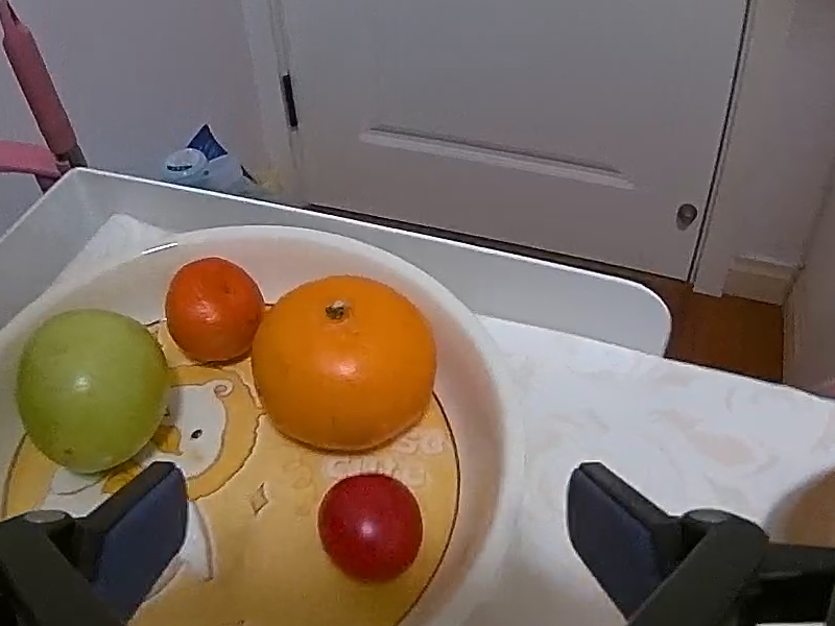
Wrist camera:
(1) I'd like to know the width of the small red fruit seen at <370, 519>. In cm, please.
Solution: Approximately 3.1cm.
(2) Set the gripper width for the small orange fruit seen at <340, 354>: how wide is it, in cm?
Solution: Maybe 5.9cm.
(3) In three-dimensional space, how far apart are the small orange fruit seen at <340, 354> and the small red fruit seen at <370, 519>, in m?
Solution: Looks like 0.051m.
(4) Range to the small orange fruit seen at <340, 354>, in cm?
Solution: 23.7cm.
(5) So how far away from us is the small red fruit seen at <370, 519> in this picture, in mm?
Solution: Approximately 218mm.
